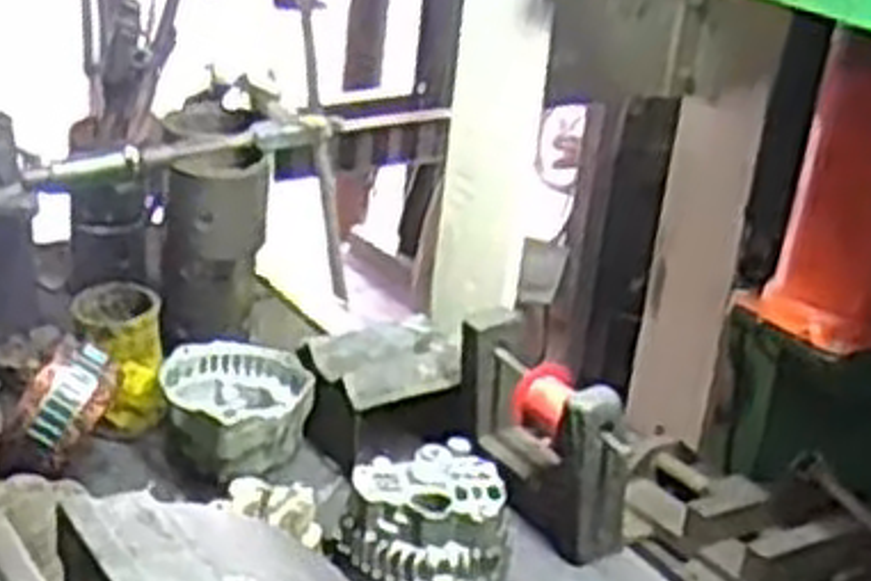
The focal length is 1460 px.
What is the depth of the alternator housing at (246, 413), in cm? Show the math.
Edges: (158, 385), (315, 385)
True span ≈ 13.1 cm
Apparent span = 315 - 158 = 157 px
Depth = focal length * true span / apparent span = 1460 * 13.1 / 157 = 121.8 cm
